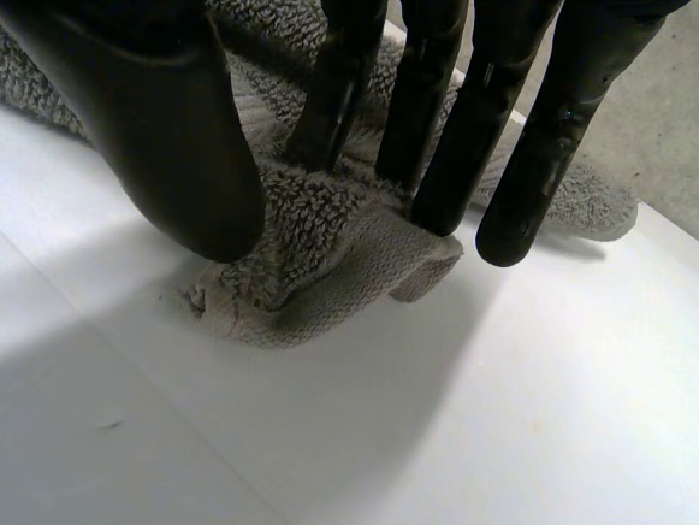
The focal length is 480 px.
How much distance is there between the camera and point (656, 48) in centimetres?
46.1

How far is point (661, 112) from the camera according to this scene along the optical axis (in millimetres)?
477

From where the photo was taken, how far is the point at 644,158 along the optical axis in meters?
0.498

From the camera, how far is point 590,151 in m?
0.522

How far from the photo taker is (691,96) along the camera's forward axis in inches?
18.13
